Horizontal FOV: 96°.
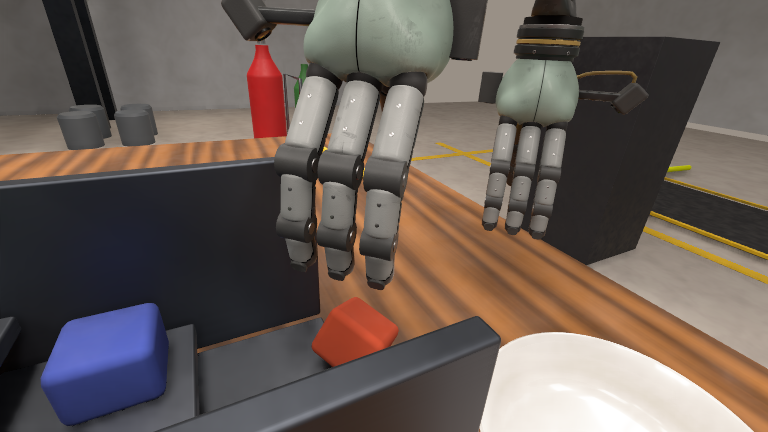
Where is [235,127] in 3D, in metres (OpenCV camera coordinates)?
(-2.092, -1.247, 4.929)

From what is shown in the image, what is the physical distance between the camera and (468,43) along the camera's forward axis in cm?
18.3

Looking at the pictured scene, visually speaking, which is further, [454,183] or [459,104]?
[459,104]

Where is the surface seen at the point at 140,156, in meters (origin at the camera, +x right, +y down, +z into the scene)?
(-0.551, -0.135, 0.792)

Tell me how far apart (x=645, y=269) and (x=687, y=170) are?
9.183 ft

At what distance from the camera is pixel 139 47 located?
5352 millimetres

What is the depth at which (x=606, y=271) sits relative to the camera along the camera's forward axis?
2010mm

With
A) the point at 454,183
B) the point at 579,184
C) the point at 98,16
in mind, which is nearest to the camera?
the point at 579,184

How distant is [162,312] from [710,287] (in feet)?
8.443

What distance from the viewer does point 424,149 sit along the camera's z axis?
428.2 centimetres

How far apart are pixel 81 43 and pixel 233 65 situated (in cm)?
223.6

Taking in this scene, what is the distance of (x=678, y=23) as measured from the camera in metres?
6.955

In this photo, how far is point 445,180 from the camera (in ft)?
10.816

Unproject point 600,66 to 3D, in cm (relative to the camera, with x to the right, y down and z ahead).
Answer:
(111.0, -76.7, 179.4)

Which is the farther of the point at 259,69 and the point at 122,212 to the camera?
the point at 259,69

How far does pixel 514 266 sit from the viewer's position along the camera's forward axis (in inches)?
17.64

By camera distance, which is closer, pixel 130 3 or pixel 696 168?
pixel 696 168

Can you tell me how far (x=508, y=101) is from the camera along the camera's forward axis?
0.343 meters

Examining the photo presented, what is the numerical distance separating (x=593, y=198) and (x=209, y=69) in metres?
6.144

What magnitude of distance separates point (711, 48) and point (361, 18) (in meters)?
2.381

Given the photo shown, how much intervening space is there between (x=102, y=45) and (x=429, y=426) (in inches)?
276.88

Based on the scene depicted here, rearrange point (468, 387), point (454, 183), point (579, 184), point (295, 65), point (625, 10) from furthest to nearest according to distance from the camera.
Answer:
point (625, 10), point (295, 65), point (454, 183), point (579, 184), point (468, 387)

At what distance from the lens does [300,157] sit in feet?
0.549
